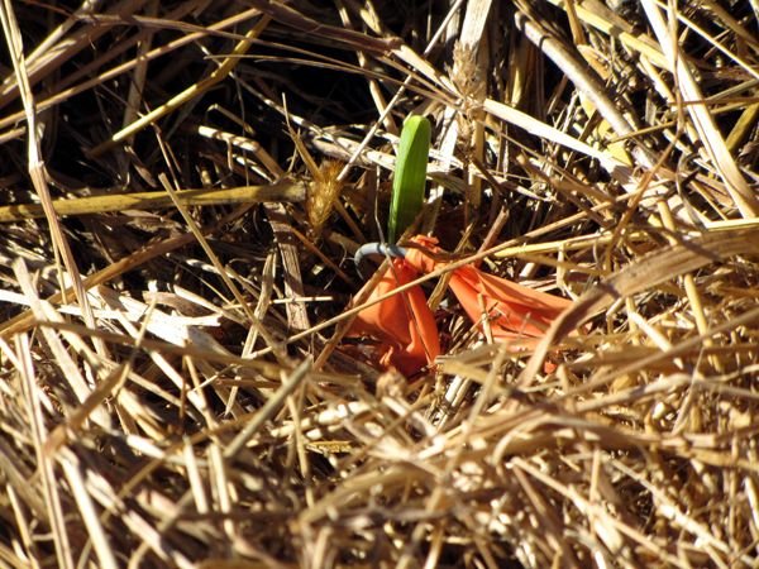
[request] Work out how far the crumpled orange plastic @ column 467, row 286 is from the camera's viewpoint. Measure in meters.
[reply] 0.403 m.
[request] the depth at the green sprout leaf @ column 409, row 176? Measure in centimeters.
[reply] 40.9 cm.
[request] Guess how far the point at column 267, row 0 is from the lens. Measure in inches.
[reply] 16.4 in.
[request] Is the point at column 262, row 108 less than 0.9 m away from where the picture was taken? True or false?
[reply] True.
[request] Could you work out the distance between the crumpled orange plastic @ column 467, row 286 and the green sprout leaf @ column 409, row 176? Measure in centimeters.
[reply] 3.8 cm.
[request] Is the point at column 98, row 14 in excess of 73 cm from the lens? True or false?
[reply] False.
